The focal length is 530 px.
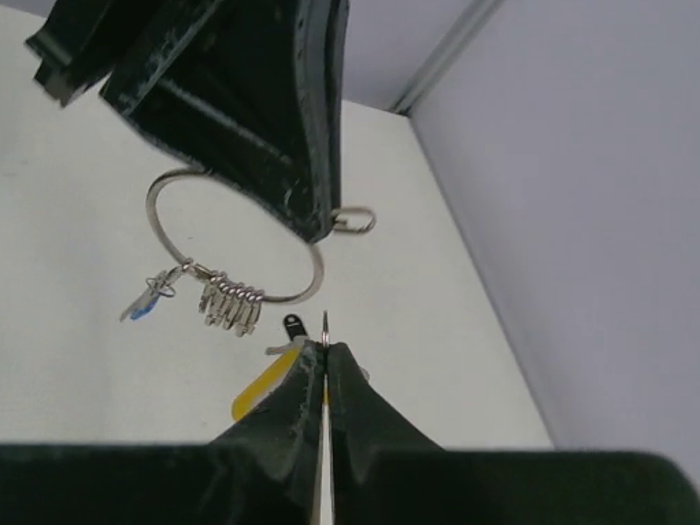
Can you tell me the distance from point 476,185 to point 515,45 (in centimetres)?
20.6

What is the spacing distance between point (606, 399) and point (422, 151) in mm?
471

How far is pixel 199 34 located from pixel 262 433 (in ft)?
0.378

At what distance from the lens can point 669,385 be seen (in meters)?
0.598

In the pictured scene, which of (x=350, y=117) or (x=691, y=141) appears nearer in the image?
(x=691, y=141)

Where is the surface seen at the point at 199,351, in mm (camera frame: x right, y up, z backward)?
(-137, -81, -478)

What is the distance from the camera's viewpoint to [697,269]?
1.928 ft

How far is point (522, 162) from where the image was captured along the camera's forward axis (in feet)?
2.537

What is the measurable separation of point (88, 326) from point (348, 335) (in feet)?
0.878

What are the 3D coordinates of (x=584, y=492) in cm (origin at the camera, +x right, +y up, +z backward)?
(1.4, -1.4, -3.2)

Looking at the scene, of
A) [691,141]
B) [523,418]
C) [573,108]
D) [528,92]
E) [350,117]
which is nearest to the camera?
[691,141]

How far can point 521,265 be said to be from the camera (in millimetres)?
761

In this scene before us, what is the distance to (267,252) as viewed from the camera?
589mm

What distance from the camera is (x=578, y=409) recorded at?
0.677 metres

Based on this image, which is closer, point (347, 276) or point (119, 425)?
point (119, 425)

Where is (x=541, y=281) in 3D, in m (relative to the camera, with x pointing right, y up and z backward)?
(0.261, -0.027, -0.734)

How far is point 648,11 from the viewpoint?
652 mm

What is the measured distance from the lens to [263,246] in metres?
0.590

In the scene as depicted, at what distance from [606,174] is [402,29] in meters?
0.382

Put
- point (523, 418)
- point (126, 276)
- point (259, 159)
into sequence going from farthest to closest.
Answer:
point (523, 418) → point (126, 276) → point (259, 159)

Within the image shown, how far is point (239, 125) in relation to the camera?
6.42 inches

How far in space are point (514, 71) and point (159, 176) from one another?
53.1 cm
